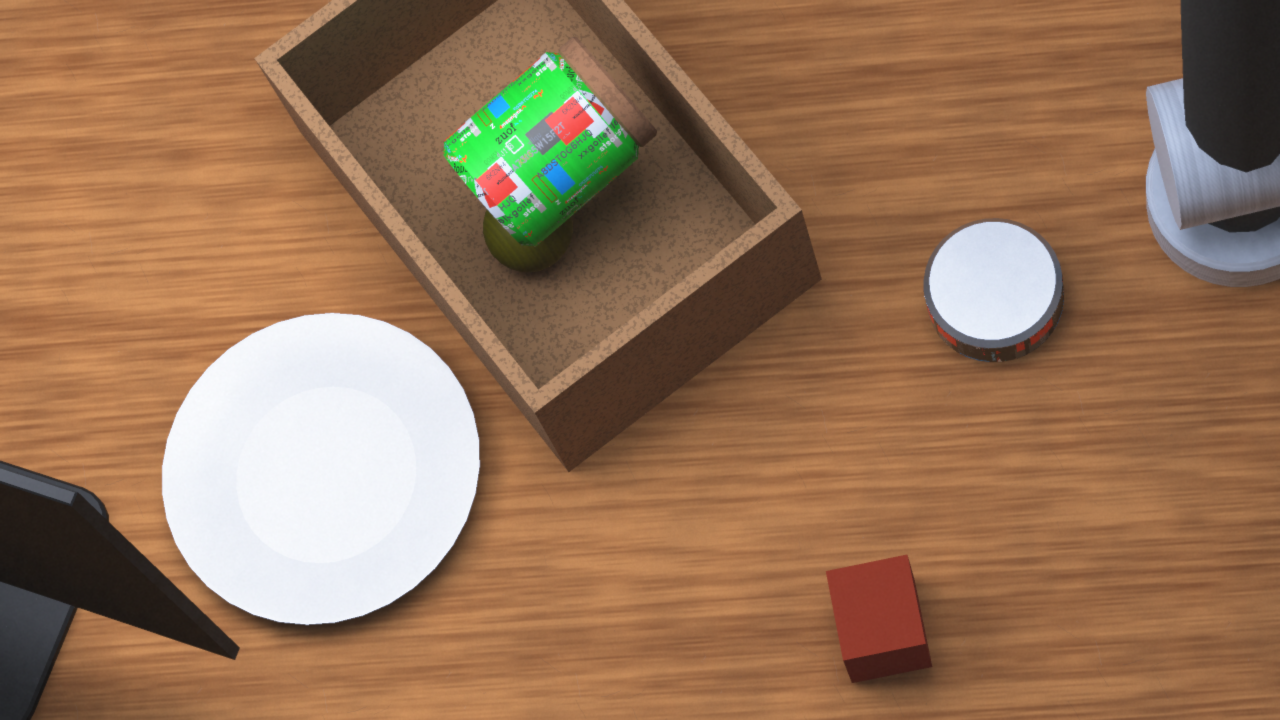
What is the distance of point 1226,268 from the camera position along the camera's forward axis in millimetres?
2113

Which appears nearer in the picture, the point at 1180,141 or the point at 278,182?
the point at 1180,141

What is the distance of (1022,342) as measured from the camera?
2120mm

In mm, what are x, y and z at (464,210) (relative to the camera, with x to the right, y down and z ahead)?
(-113, -96, 2233)

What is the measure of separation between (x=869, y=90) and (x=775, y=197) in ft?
0.57

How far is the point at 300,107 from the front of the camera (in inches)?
84.39

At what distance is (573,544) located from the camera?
215.2 cm

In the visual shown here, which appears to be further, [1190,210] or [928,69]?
[928,69]

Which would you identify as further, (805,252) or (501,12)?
(501,12)

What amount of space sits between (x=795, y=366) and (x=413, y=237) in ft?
0.84

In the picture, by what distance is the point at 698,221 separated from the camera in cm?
220.6

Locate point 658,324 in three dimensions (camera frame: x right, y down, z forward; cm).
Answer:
(1.1, -2.1, 207.0)

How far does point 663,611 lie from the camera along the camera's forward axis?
2.13 metres

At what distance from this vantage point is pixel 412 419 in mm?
2187

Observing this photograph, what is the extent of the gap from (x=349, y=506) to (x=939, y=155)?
0.43 m

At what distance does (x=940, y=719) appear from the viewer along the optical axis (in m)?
2.08

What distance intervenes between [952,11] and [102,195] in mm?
566
